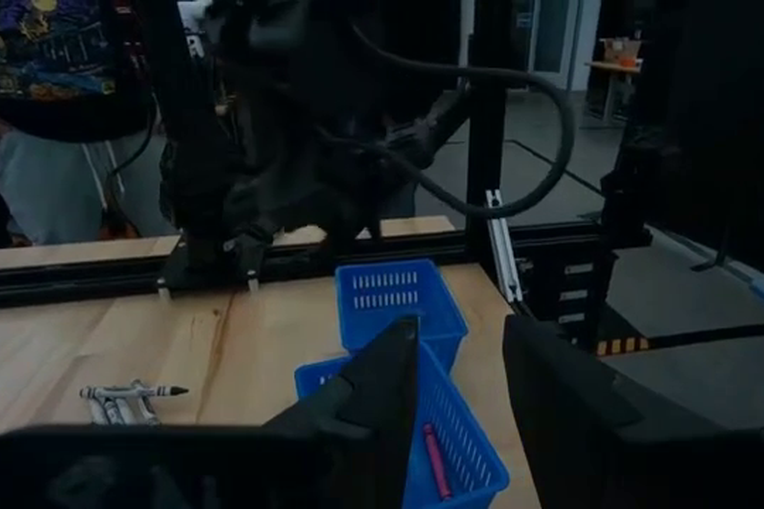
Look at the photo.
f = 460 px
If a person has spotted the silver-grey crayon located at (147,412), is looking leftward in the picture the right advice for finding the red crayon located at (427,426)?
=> no
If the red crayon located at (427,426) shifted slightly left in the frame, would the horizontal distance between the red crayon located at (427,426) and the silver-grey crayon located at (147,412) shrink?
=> yes
